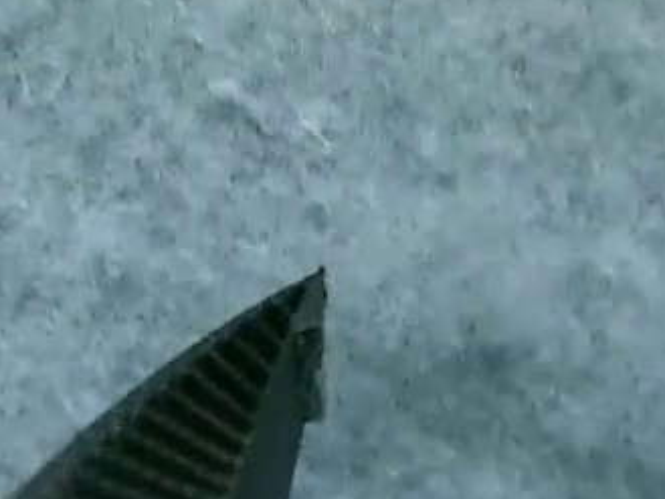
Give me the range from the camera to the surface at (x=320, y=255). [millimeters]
144 millimeters
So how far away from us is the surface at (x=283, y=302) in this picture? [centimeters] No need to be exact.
12 centimeters
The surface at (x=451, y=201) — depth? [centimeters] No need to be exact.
14 centimeters
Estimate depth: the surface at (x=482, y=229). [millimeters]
141 millimeters
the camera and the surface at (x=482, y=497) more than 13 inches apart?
no
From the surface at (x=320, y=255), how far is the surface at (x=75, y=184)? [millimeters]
42 millimeters
